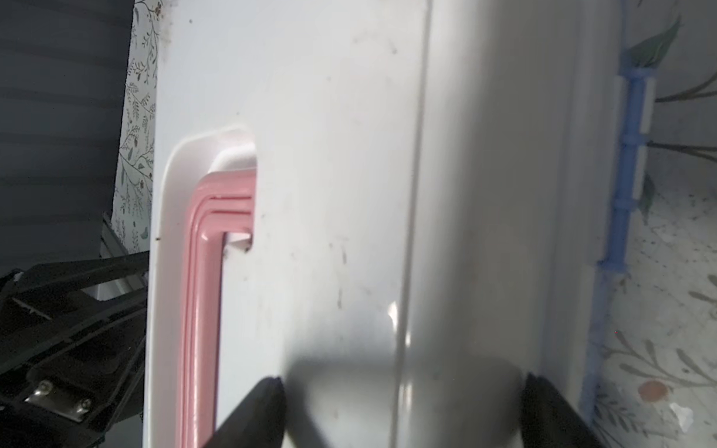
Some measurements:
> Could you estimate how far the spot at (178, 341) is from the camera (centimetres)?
16.1 centimeters
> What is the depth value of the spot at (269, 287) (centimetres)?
10.2 centimeters
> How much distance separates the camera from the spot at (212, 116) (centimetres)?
11.9 centimeters
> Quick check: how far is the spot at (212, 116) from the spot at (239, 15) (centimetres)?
2.9 centimeters
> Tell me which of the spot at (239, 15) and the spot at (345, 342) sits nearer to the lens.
the spot at (345, 342)
